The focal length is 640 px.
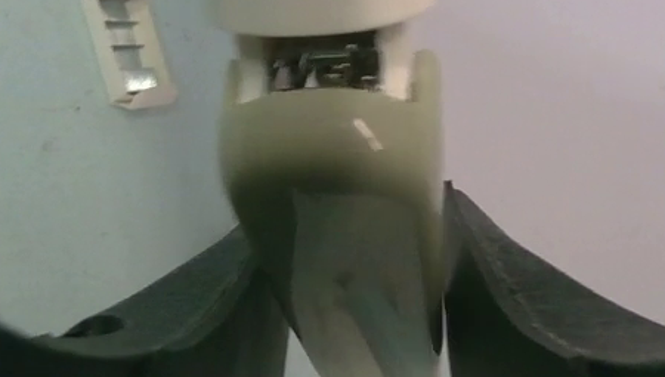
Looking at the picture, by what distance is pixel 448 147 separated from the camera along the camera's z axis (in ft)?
1.936

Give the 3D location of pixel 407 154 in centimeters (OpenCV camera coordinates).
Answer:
(0.9, -0.4, 7.2)

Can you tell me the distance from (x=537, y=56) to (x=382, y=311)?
19.64 inches

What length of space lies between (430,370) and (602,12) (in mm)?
486

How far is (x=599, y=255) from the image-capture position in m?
0.525

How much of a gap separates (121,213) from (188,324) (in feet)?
0.824

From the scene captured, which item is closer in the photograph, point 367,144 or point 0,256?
point 367,144

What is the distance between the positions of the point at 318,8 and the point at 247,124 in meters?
0.015

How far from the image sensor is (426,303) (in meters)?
0.093

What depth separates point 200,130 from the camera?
1.211 feet

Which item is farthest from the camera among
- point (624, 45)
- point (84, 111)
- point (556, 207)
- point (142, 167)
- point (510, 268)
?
point (556, 207)

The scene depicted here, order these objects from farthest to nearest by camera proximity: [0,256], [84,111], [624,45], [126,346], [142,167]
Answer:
[624,45] → [142,167] → [84,111] → [0,256] → [126,346]

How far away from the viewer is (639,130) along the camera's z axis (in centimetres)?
50.1

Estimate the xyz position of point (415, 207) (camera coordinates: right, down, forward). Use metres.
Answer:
(0.010, 0.002, 0.077)

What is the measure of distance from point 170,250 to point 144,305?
255 millimetres

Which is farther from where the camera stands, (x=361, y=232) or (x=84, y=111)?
(x=84, y=111)

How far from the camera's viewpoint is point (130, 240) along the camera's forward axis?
0.315 metres

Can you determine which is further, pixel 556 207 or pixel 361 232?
pixel 556 207

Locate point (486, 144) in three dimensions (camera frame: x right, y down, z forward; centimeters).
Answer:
(14.0, -4.0, 57.1)

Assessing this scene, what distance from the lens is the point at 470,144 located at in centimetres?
57.9

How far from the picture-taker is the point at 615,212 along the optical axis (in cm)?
51.6

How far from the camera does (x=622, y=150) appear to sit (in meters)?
0.509

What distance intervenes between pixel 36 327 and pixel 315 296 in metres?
0.214
